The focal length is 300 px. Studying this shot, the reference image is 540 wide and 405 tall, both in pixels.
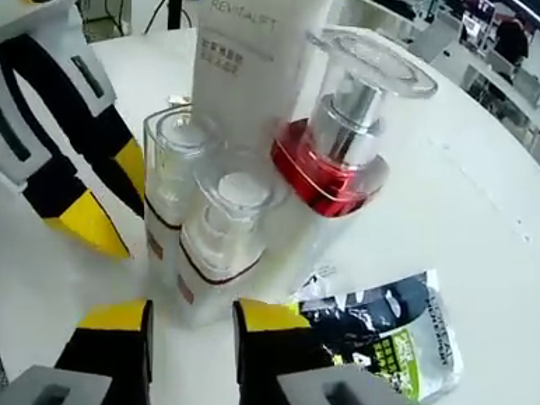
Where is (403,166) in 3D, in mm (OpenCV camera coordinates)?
(177, -41, 357)

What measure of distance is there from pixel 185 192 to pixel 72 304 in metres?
0.12

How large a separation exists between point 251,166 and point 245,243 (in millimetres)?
27

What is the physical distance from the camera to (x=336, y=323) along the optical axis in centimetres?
19.9

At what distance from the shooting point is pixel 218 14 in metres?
0.09

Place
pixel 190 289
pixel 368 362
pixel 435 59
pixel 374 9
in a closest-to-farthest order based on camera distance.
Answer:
1. pixel 190 289
2. pixel 368 362
3. pixel 435 59
4. pixel 374 9

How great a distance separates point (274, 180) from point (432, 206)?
0.30 m

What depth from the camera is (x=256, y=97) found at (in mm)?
100

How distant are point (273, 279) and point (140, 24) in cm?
201.6

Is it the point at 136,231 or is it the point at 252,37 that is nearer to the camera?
the point at 252,37

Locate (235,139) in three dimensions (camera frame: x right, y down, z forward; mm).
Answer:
(-13, -25, 114)

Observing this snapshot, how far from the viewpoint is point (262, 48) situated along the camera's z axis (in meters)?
0.09

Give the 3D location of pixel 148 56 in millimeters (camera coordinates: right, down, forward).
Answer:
(-172, -217, 374)

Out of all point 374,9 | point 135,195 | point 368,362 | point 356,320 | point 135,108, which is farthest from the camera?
point 374,9

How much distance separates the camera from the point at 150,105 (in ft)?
0.98

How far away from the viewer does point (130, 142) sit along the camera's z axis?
0.475ft

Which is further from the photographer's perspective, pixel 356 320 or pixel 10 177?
pixel 356 320

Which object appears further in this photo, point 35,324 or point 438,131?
point 438,131

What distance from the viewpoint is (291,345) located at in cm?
8.1

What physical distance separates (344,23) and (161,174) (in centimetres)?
265.5

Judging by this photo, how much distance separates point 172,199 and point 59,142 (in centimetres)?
20.8

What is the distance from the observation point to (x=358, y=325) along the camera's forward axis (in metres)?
0.20

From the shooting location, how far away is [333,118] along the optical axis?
0.270ft
